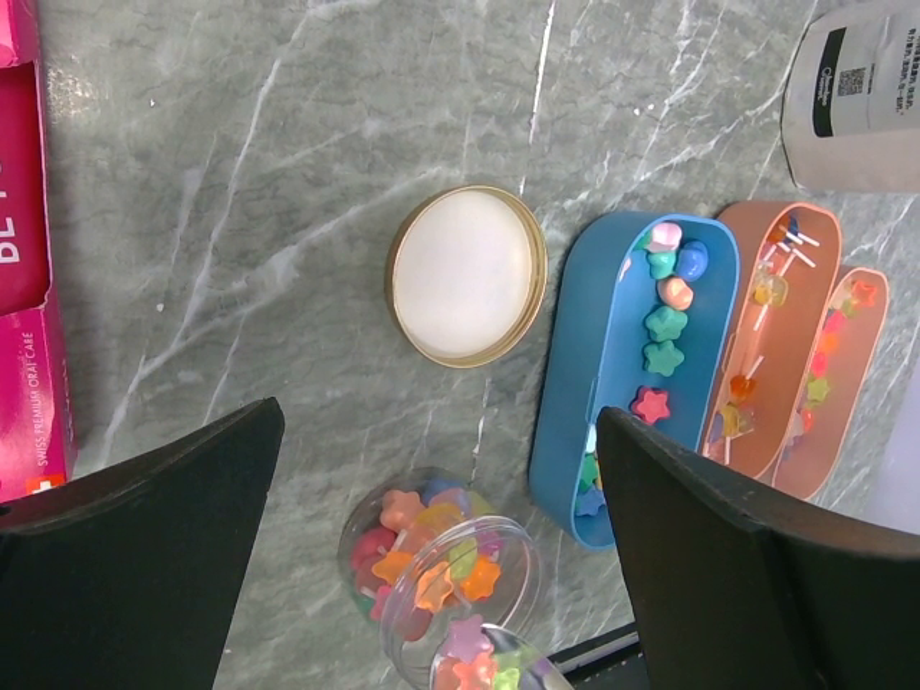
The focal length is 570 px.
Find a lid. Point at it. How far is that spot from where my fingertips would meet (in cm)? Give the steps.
Where the fingertips would meet: pixel (435, 415), depth ≈ 14.9 cm
Lid: pixel (467, 258), depth ≈ 26.6 cm
Ahead = object depth - fingertip depth = 26.6 - 14.9 = 11.7 cm
Right of the fingertips ≈ 1.1 cm
Down from the fingertips ≈ -6.0 cm
Straight-line distance = sqrt(ahead^2 + right^2 + down^2) = sqrt(11.7^2 + 1.1^2 + (-6.0)^2) = 13.2 cm
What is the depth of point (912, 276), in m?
0.55
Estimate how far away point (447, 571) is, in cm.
25.2
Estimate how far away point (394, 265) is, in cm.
24.2
